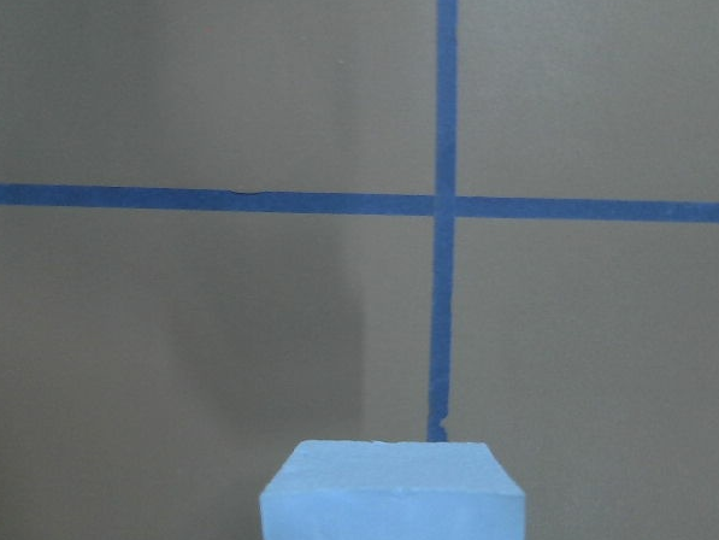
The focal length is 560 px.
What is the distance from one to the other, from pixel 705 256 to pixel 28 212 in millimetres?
325

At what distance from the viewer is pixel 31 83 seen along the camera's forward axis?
26.4cm

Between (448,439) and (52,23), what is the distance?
27.4cm

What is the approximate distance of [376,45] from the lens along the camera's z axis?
26.9cm

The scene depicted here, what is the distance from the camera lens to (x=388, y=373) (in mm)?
266

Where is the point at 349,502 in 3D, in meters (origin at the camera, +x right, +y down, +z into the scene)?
(-0.002, 0.058, 0.138)

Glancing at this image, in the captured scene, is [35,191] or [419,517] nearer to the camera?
[419,517]

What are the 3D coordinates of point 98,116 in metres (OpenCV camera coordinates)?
(-0.124, -0.073, 0.265)

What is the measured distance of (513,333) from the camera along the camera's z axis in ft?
0.880

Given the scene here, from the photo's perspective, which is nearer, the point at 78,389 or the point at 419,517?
the point at 419,517

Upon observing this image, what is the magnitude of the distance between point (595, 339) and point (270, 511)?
0.623ft

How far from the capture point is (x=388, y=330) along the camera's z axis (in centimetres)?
26.7

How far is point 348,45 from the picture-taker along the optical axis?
269mm

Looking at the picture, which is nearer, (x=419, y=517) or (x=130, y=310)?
(x=419, y=517)

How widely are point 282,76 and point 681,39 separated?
194 millimetres

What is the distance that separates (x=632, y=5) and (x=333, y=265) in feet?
0.631

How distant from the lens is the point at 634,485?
0.269 m

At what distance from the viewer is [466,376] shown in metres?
0.267

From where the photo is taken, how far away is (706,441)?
0.886ft

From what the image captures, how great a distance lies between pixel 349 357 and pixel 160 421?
95 mm

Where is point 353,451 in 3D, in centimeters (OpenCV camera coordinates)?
(-0.2, 5.5, 16.9)
